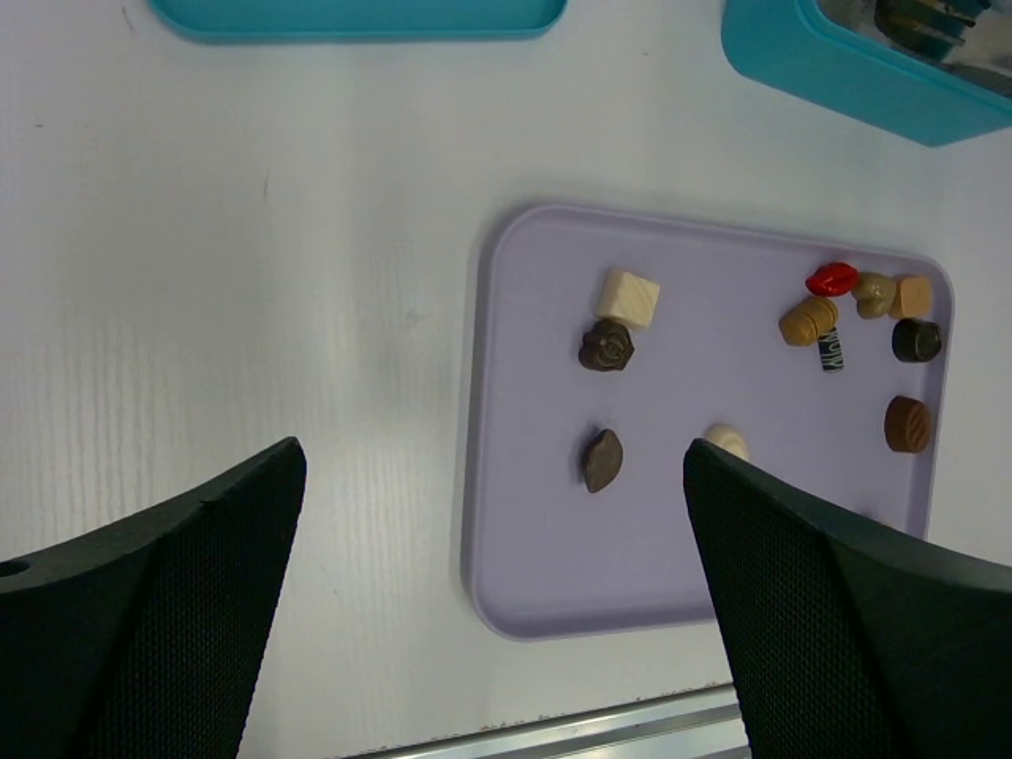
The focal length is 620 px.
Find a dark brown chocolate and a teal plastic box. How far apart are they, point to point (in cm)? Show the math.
Dark brown chocolate: pixel (606, 351), depth: about 30.7 cm
Teal plastic box: pixel (781, 43), depth: about 30.5 cm
Gap across the image: about 17.6 cm
Depth gap = 30.7 - 30.5 = 0.2 cm
Straight-line distance = sqrt(gap across the image^2 + depth gap^2) = sqrt(17.6^2 + 0.2^2) = 17.6 cm
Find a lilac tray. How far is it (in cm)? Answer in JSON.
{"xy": [563, 560], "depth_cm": 32.9}
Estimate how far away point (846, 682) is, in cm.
8.1
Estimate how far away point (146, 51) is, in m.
0.249
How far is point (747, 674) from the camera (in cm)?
11.4
